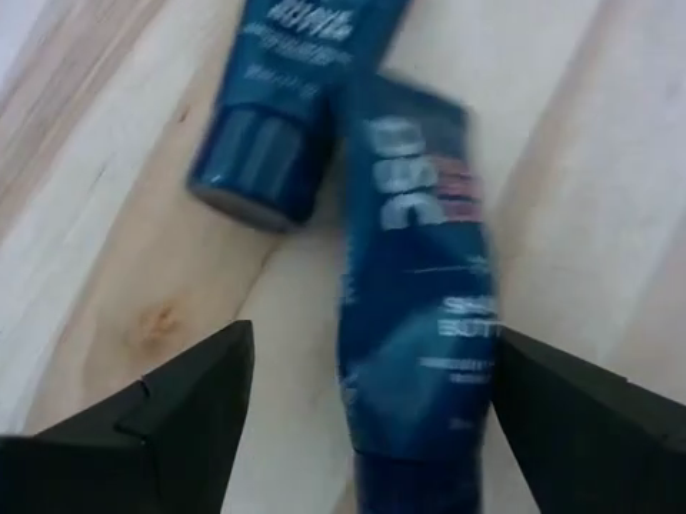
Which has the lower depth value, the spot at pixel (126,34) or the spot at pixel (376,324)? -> spot at pixel (376,324)
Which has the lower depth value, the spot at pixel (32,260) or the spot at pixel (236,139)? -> spot at pixel (236,139)
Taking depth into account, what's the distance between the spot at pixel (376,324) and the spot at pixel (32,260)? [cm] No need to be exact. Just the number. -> 10
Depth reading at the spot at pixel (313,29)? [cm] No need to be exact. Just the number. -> 10
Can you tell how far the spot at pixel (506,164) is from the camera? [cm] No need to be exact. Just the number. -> 13
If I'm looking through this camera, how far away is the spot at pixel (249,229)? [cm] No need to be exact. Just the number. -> 12
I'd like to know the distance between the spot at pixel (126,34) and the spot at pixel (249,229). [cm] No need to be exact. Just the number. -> 6
